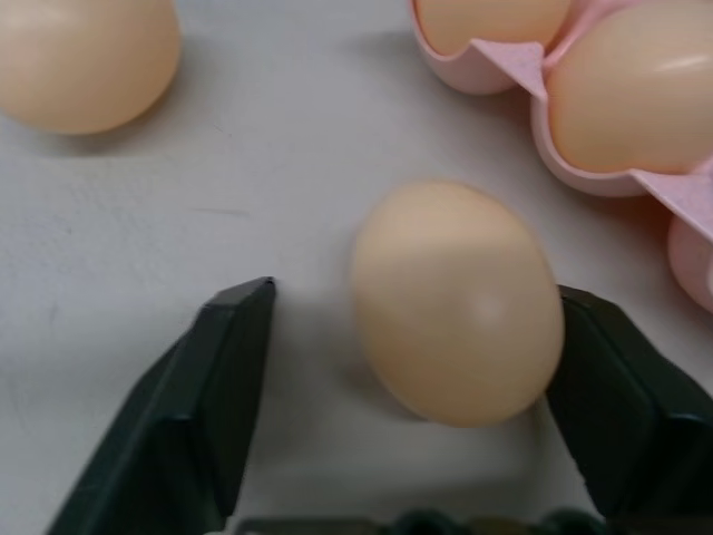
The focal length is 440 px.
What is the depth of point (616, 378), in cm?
6.8
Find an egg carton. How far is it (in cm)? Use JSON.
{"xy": [491, 67], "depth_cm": 10.0}
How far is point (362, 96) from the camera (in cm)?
12.8
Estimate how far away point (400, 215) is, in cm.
8.4
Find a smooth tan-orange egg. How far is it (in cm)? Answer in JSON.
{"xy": [451, 22], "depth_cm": 10.1}
